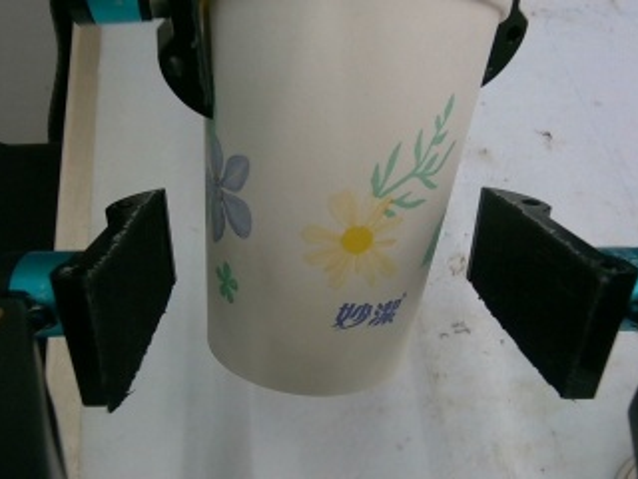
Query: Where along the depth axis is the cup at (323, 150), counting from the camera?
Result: I'd say 7.0 centimetres.
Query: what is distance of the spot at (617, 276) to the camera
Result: 6.7 centimetres.
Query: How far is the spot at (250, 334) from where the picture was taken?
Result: The depth is 8.6 centimetres.
